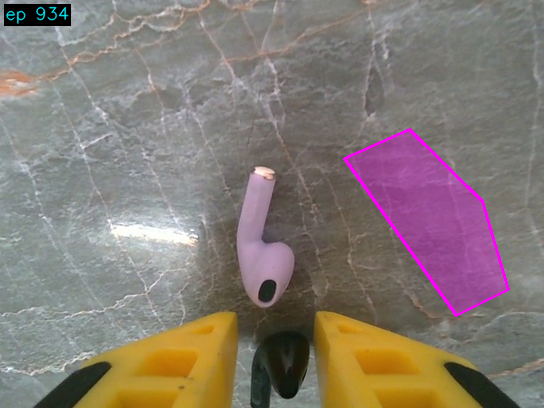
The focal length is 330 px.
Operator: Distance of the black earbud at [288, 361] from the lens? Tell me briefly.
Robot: 8.7 centimeters or so.
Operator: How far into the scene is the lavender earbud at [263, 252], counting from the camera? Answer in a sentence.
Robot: The lavender earbud at [263, 252] sits about 7.9 centimeters away.
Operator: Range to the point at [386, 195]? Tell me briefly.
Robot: 8.0 centimeters or so.
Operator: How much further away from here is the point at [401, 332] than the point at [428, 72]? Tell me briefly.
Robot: Roughly 2.1 centimeters.
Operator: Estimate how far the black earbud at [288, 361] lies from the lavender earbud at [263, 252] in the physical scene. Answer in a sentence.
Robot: My estimate is 3.2 centimeters.
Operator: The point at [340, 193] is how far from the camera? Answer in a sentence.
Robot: The depth is 8.1 centimeters.
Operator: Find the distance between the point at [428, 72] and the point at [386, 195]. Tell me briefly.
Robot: Best guess: 2.8 centimeters.
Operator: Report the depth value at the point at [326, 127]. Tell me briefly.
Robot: Depth: 7.6 centimeters.
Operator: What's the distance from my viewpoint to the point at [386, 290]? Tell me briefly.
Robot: Roughly 8.8 centimeters.
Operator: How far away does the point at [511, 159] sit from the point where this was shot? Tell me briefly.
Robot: Looks like 7.4 centimeters.
